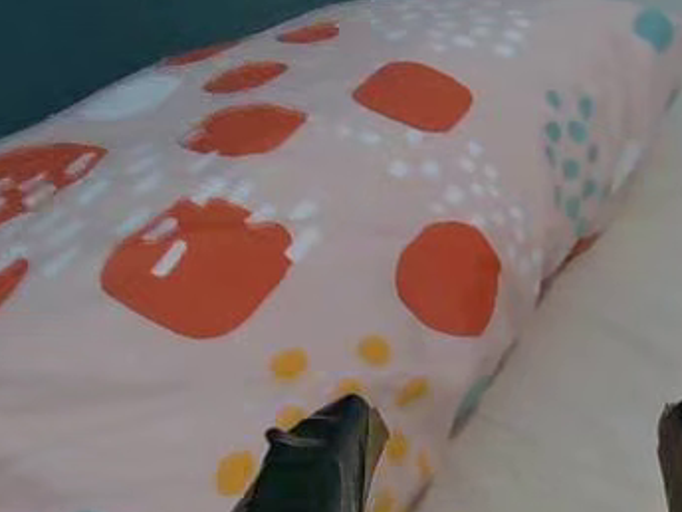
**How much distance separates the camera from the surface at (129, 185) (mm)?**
about 353 mm

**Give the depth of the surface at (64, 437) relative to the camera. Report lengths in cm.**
about 26.1 cm

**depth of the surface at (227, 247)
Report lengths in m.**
about 0.320 m

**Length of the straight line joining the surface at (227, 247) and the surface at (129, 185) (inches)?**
about 2.4 in

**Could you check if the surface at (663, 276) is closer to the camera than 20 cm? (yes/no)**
no

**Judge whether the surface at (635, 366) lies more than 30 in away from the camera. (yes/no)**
no

